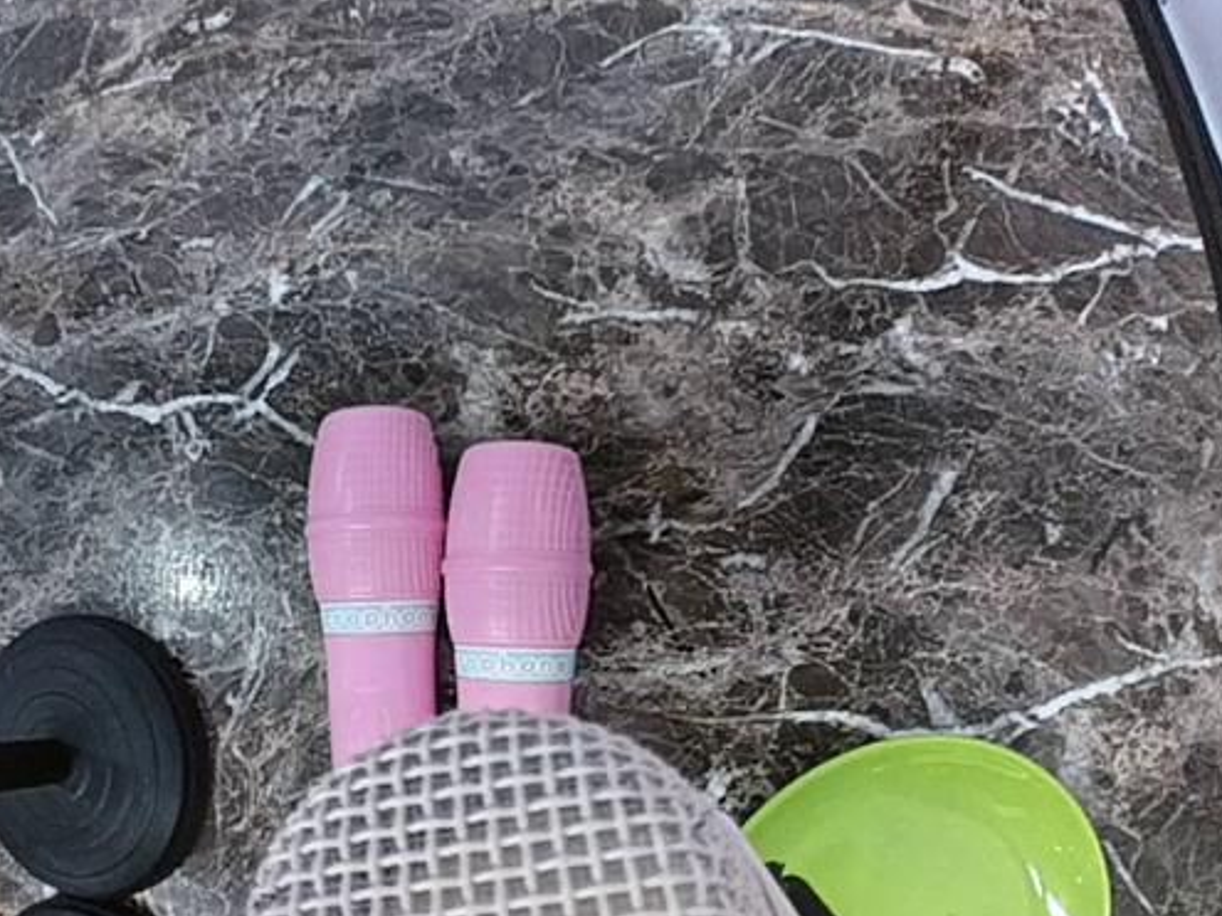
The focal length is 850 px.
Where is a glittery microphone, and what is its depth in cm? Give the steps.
Location: (514, 566)
Opposite edges: (445, 577), (591, 577)
Size in pixels = 591 - 445 = 146 px
True size ~ 4.2 cm
Depth = focal length * true size / size in pixels = 850 * 4.2 / 146 = 24.5 cm
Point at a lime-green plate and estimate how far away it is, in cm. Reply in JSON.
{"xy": [959, 862], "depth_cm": 23.8}
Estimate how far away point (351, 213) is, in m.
0.32
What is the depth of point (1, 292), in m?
0.33
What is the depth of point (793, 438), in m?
0.28
